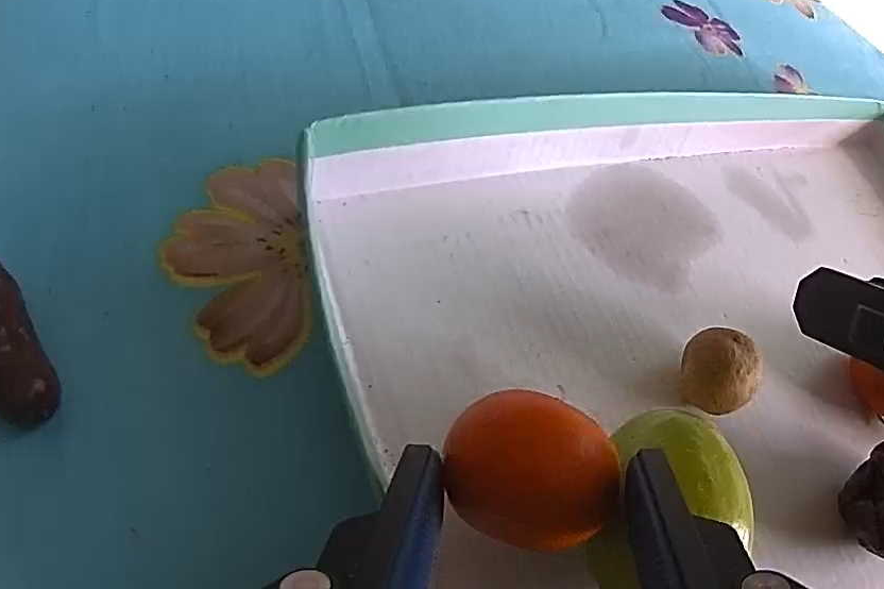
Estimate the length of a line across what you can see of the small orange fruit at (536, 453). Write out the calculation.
Actual size ≈ 2.9 cm
Edge pixels: (507, 542), (555, 398)
Apparent size = √((555 − 507)² + (542 − 398)²) = 152 px
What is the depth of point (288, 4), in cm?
23.1
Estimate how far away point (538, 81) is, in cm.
24.9
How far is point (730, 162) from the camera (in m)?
0.256
